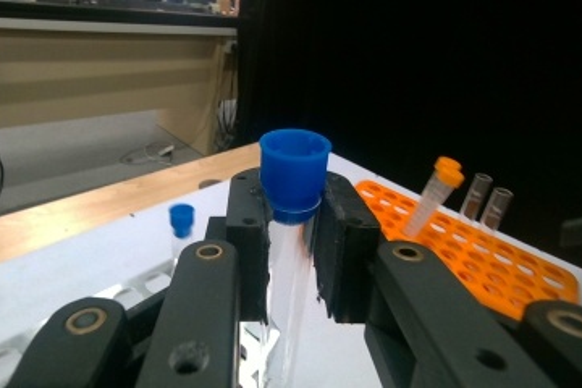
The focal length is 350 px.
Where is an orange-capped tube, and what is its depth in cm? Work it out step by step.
Position in the image: (435, 194)
Edge pixels: (419, 232), (454, 161)
Size in pixels = sqrt((454 - 419)**2 + (232 - 161)**2) = 79 px
True size ~ 8.0 cm
Distance from the camera = focal length * true size / size in pixels = 350 * 8.0 / 79 = 35.4 cm
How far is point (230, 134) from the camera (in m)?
2.019
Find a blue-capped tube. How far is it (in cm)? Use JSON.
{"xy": [293, 201], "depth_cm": 9.3}
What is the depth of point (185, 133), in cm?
212.6
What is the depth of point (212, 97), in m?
1.872
